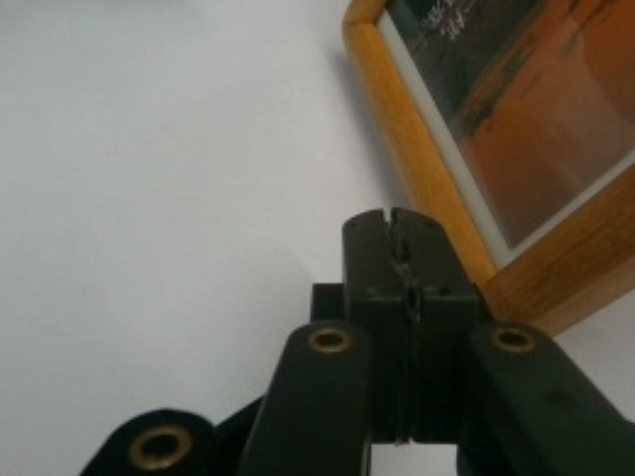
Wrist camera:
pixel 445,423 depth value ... 0.08 m
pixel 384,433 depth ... 0.08 m
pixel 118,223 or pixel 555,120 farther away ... Pixel 118,223
